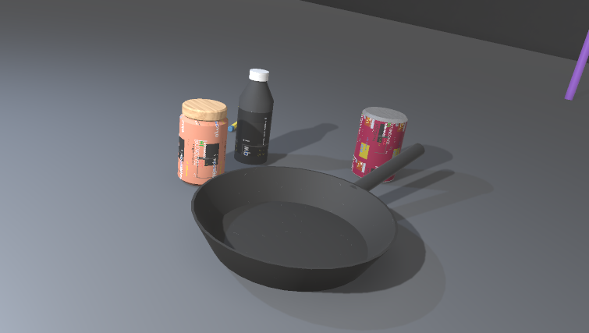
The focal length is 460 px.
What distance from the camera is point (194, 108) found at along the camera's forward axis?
0.62 meters

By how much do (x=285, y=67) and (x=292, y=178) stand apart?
980mm

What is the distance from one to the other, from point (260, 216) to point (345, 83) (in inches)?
37.12

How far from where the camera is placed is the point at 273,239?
54.9 centimetres

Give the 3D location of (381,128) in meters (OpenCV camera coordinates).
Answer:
(0.136, -0.059, 0.713)

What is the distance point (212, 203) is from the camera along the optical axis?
57.0cm

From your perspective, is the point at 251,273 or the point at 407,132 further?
the point at 407,132

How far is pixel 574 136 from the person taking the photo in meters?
1.21

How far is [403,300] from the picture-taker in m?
0.48

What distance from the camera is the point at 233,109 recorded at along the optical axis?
1.03 m

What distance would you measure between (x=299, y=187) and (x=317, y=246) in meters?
0.12

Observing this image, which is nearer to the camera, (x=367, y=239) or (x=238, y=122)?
(x=367, y=239)

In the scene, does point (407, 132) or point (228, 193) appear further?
point (407, 132)

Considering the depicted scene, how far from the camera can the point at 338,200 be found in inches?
24.77

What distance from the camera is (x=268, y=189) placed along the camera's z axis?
0.64 metres

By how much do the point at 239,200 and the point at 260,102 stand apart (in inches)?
7.08

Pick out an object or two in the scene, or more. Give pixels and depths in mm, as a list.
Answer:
- jar (202, 140): 627 mm
- bottle (254, 120): 726 mm
- can (377, 139): 721 mm
- pan (298, 223): 590 mm

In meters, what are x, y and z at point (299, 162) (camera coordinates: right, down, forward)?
(0.009, -0.007, 0.791)
